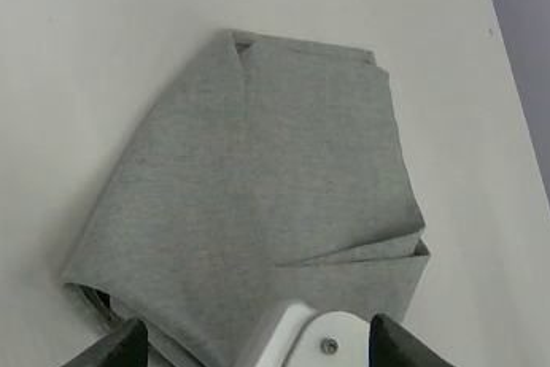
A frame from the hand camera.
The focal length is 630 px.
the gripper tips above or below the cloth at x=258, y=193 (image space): below
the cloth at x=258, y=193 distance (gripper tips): 11 in
